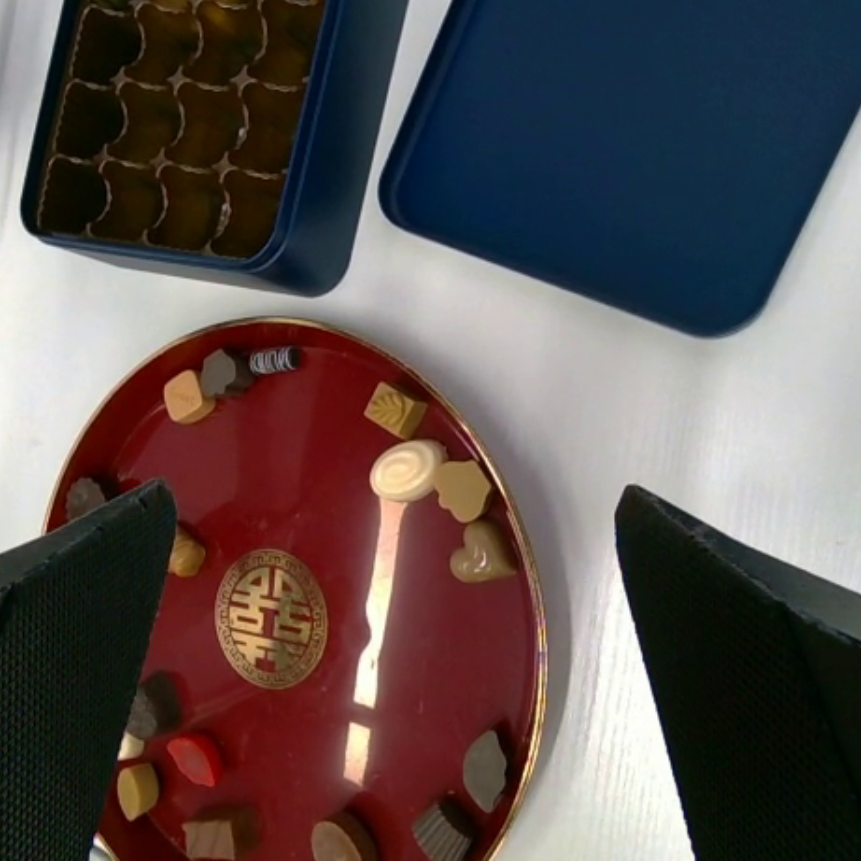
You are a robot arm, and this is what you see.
To tow the blue lid toward the nearer side edge of the picture, do you pull it right? Answer: yes
Should someone behind the camera, looking the same way, grab the blue lid with their right or left hand if they want to reach across their body? Answer: left
